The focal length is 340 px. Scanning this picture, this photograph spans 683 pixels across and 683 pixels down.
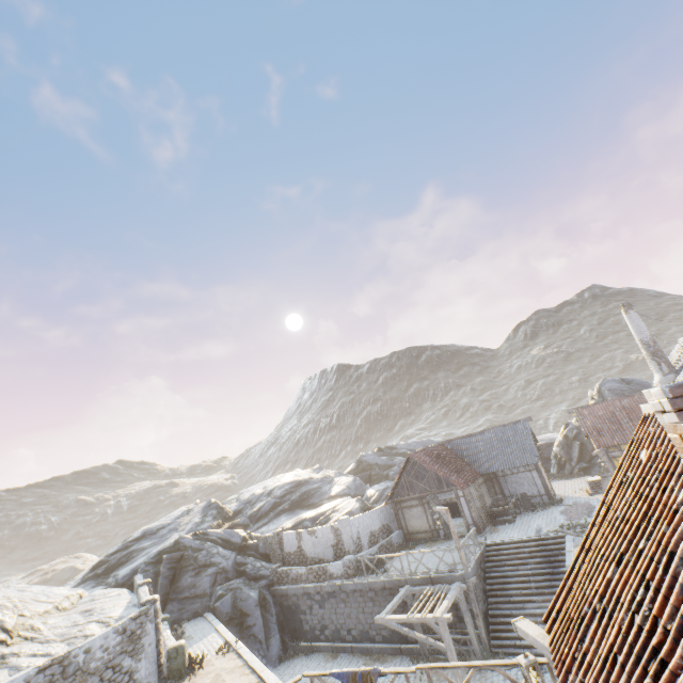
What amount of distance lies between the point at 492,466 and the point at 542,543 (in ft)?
27.0

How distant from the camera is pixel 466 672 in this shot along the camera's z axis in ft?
49.2

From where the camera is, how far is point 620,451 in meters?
22.9

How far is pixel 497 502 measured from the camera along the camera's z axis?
2508cm

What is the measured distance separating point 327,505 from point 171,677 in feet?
65.7

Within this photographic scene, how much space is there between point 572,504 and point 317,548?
1753 cm

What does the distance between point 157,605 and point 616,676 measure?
17857 mm

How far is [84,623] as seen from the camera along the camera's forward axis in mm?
17641

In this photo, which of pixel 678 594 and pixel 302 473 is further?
pixel 302 473

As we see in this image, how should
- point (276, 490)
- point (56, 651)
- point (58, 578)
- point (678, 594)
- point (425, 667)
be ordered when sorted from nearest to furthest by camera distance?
point (678, 594), point (425, 667), point (56, 651), point (276, 490), point (58, 578)

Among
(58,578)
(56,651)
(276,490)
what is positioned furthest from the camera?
(58,578)

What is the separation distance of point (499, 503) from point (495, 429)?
6.15 m

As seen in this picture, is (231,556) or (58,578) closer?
(231,556)

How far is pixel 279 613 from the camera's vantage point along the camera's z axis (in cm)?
2247

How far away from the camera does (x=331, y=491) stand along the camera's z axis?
121 feet

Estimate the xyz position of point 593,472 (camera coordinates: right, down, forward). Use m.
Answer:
(22.36, 11.58, 30.25)

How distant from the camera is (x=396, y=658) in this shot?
17484 mm

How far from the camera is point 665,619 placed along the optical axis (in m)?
3.37

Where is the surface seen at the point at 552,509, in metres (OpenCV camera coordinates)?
(14.43, 11.50, 23.38)

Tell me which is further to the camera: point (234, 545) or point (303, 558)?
point (234, 545)

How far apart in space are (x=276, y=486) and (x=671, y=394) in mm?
39605

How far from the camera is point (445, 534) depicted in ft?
76.9

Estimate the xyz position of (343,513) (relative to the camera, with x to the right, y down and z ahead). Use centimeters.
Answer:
(13, 1393, 2759)
